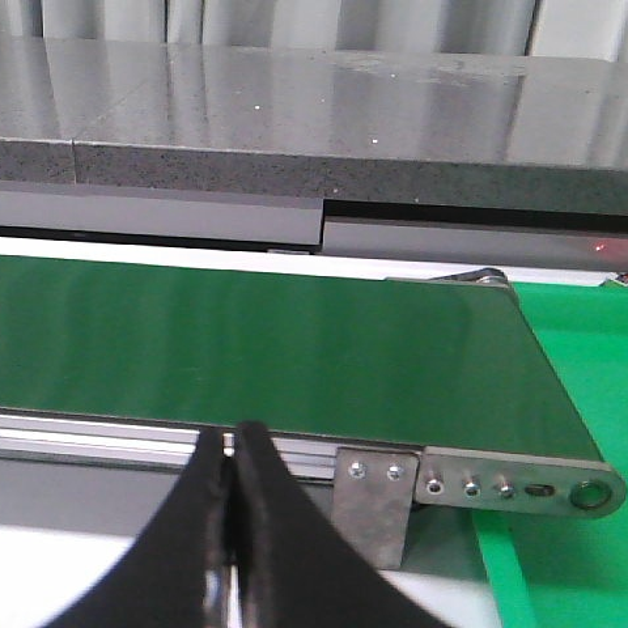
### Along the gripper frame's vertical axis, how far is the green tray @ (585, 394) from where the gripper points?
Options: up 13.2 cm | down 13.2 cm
down 13.2 cm

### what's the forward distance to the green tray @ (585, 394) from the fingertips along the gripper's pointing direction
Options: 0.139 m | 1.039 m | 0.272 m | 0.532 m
0.272 m

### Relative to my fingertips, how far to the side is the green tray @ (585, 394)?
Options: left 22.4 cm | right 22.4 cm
right 22.4 cm

